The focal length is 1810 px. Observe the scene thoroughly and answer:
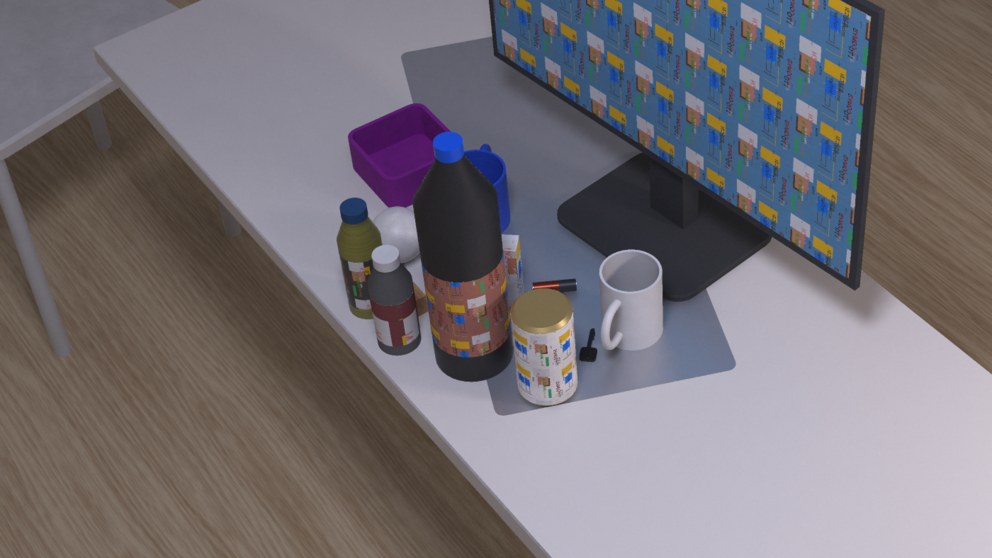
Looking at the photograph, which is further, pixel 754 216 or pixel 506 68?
pixel 506 68

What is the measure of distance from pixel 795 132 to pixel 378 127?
2.015 ft

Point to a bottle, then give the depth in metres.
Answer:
[357,253], 2.006 metres

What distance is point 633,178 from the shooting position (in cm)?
220.2

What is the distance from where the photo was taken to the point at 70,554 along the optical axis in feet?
9.026

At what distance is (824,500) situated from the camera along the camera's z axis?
1.845 m

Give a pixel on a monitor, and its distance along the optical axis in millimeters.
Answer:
(713, 124), 1953 millimeters

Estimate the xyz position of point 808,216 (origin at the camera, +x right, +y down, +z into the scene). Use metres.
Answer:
(0.329, -0.066, 1.906)

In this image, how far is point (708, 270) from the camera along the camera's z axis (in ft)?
6.823

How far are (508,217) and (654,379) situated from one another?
306mm

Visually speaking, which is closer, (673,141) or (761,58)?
(761,58)

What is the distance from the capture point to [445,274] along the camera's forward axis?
1885 mm

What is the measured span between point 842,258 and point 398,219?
0.519 meters

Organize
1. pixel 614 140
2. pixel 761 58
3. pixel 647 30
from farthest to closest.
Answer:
pixel 614 140 > pixel 647 30 > pixel 761 58

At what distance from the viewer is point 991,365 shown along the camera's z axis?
287.9cm

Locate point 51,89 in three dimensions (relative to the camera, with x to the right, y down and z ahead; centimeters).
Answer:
(-69.4, -29.6, 282.4)

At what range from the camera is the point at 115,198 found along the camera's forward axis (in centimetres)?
333.1

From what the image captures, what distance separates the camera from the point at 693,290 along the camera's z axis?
205.8 centimetres

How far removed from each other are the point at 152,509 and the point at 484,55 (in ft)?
3.017
